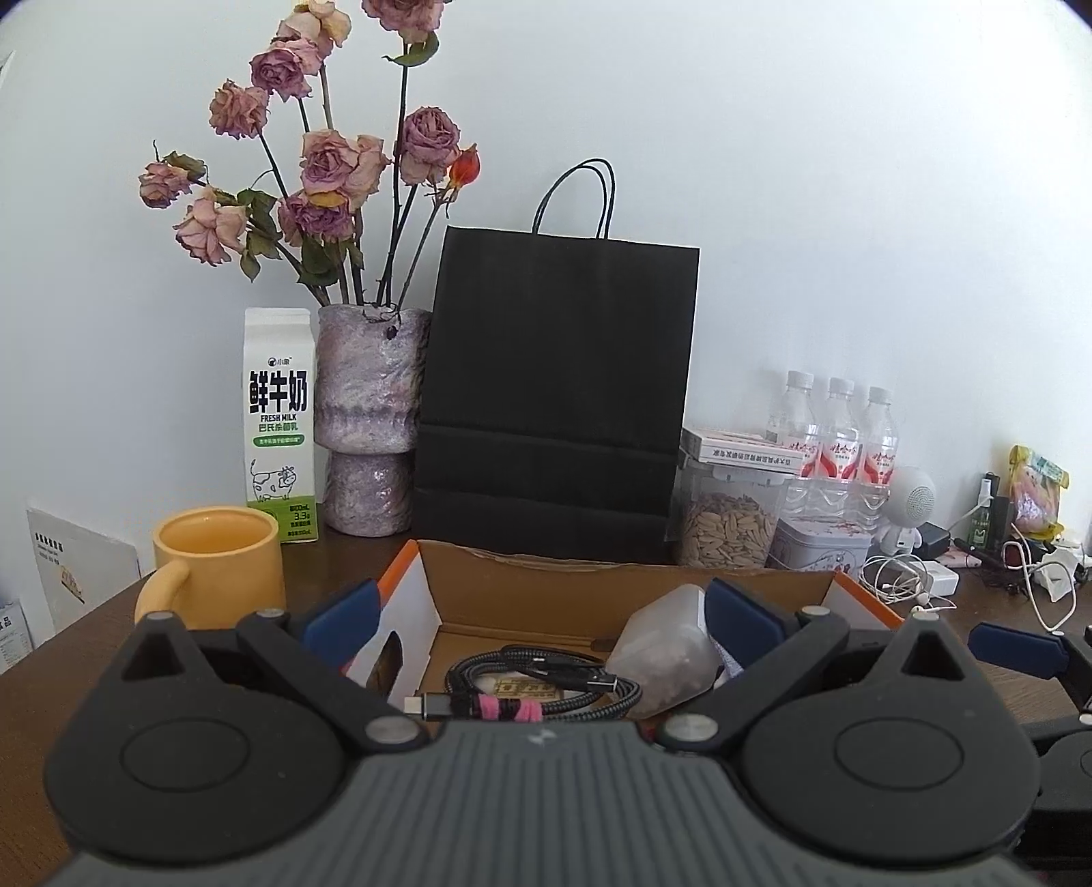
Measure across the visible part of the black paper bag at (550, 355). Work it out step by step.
Physical span ≈ 24.7 cm
Edges: (430, 342), (687, 370)
Apparent span = √((687 - 430)² + (370 - 342)²) = 259 px
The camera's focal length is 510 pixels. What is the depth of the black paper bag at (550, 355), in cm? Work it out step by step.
Depth = focal length × physical span / apparent span = 510 × 24.7 / 259 = 48.6 cm
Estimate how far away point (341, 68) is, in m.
0.514
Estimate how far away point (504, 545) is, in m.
0.504
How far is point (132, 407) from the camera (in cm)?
61.3
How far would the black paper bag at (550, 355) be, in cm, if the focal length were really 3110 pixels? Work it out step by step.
Depth = focal length × physical span / apparent span = 3110 × 24.7 / 259 = 296.6 cm
